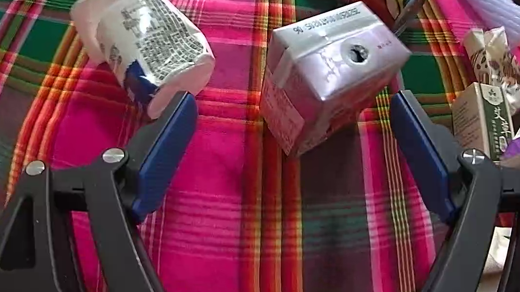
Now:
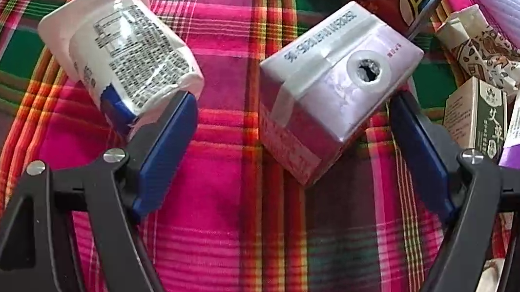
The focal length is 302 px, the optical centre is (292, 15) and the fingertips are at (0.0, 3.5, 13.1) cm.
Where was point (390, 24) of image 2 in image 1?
[379, 16]
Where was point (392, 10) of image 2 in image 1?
[380, 5]
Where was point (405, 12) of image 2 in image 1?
[391, 6]
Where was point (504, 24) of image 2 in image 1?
[489, 21]
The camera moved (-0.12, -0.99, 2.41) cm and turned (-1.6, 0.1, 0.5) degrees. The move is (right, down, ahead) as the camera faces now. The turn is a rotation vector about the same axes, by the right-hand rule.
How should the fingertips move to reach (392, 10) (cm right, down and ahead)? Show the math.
Same point in image 1: (380, 5)
Lens distortion: small
Corrected for the turn = (380, 5) rotated by (1.6, -0.1, -0.5) degrees = (379, -4)
Parallax in y = -4 - 10 = -14 px
Pixels from centre = -4 - 15 = -19 px
Depth = (focal length · move down - pixels from centre · move ahead) / parallax = (302 · (-0.99) - (-19) · 2.41) / (-14) = (-298.98 - (-45.79)) / (-14) = -253.19 / (-14) = 18.1 cm
Right of the camera ≈ 6.3 cm
Down from the camera ≈ -0.3 cm
Offset = (right, down, depth) - fingertips = (6.3, -0.3, 18.1) - (0.0, 3.5, 13.1) = (6.3, -3.8, 5.0) cm
Between the fingers? no
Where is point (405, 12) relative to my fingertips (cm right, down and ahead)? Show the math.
Same point in image 1: (391, 6)
Lens distortion: too large to triangulate
Depth ≈ 17.4 cm
Right of the camera ≈ 6.9 cm
Down from the camera ≈ -0.2 cm
Offset = (right, down, depth) - fingertips = (6.9, -0.2, 17.4) - (0.0, 3.5, 13.1) = (6.9, -3.7, 4.3) cm
Between the fingers? no
